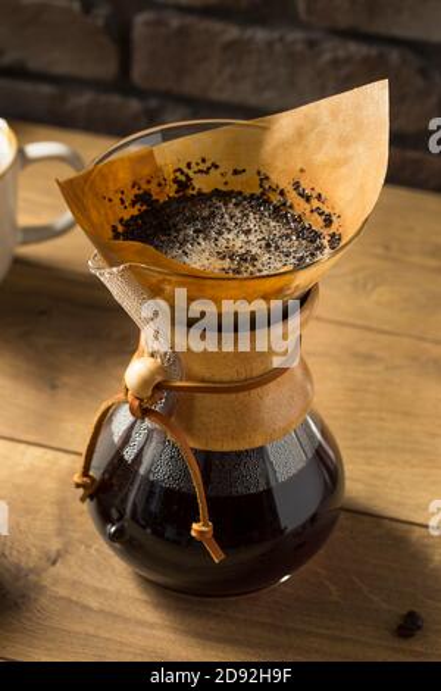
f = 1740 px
(1) Compute the depth of the dark coffee liquid at (240, 506) in camera coordinates. Report lengths in cm.
Solution: 85.7
(2) Q: distance between the brown paper filter at (253, 146) and the leather cord tie at (141, 407) in cm?
Solution: 14.7
(3) If I set the chemex coffee maker at (219, 409) beside the dark coffee liquid at (240, 506), which one is bigger?
Solution: chemex coffee maker
(4) Estimate how far from the lens the leather cord tie at (141, 407) is. Report lengths in cm.
Solution: 83.9
